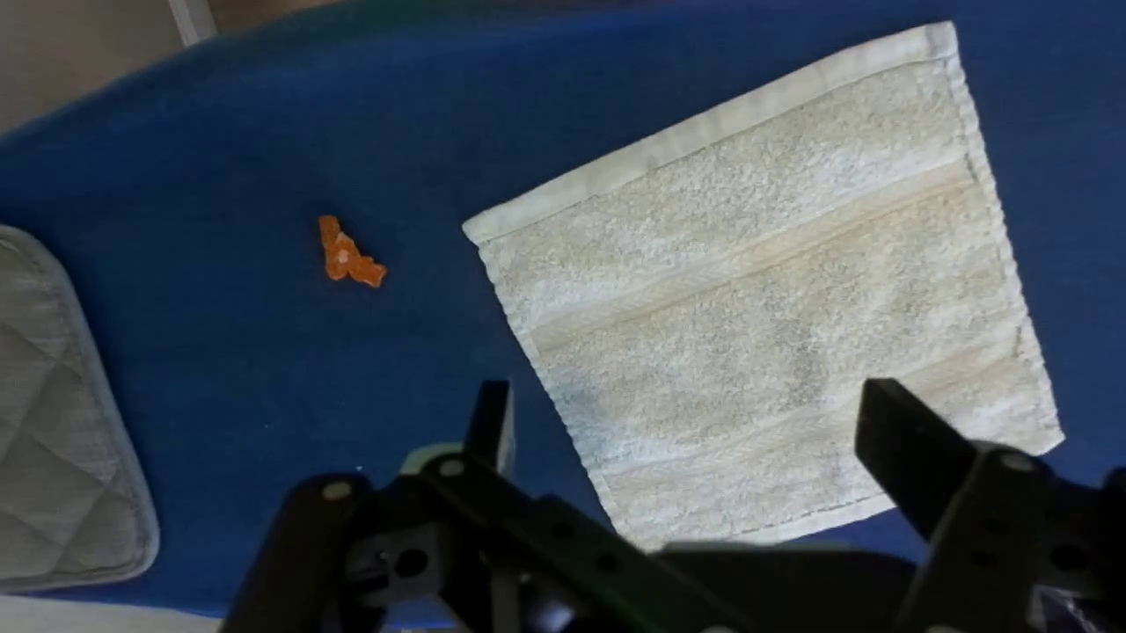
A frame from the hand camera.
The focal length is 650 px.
Would a 600 millimetres slot accommodate the towel at (x=775, y=316) widthwise? Reply YES or NO. -> YES
